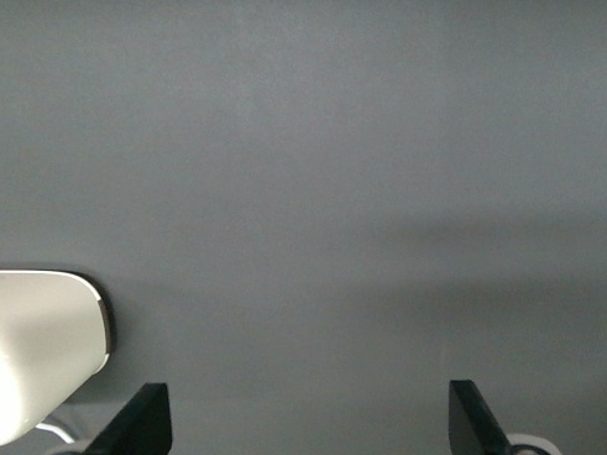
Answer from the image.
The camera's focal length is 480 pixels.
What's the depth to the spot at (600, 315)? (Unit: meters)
Somewhere near 0.521 meters.
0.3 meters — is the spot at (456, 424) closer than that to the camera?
yes
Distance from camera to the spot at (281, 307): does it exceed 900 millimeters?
no
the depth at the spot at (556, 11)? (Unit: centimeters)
The spot at (556, 11) sits about 45.9 centimeters away.
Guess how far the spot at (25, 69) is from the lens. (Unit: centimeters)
Its depth is about 54.2 centimeters.
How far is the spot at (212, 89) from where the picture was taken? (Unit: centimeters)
52.0 centimeters, roughly.
